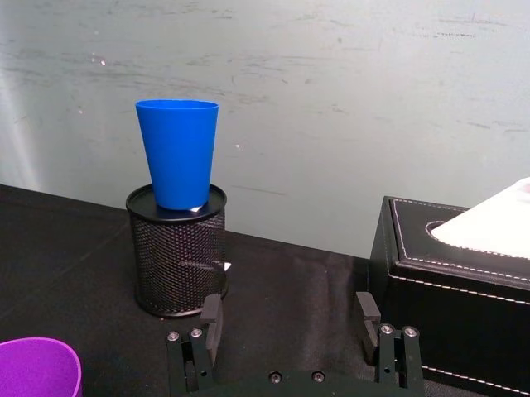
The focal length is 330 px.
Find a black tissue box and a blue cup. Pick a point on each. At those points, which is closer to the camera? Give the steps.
Black tissue box: pixel (447, 281), depth ~ 21.1 cm
Blue cup: pixel (178, 154), depth ~ 24.2 cm
Depths: 21.1 < 24.2
Answer: black tissue box
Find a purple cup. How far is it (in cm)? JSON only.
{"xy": [38, 369], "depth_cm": 16.2}
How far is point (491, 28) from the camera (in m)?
0.48
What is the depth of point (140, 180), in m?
0.79
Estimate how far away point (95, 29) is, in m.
0.68
